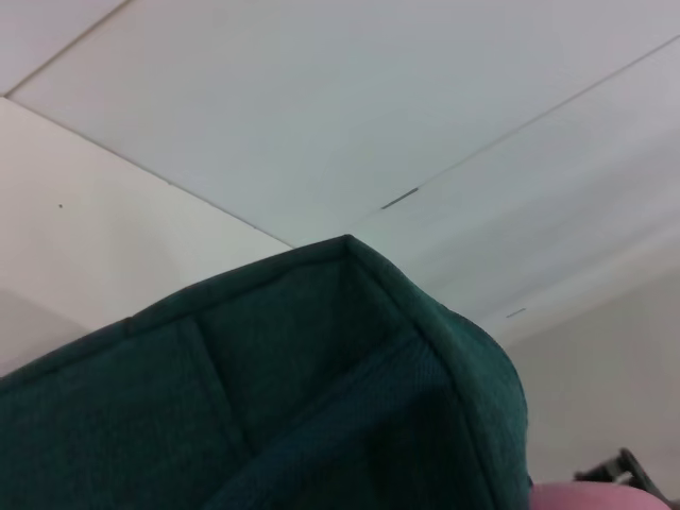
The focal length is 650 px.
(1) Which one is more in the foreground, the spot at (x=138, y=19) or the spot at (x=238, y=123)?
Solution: spot at (x=138, y=19)
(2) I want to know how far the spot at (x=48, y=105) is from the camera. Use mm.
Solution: 396
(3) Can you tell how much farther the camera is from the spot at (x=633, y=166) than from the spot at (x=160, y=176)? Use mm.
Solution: 298
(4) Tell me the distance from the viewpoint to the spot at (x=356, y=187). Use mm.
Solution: 610
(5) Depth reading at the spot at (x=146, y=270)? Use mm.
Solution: 427
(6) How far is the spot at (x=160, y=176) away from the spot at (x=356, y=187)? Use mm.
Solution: 191
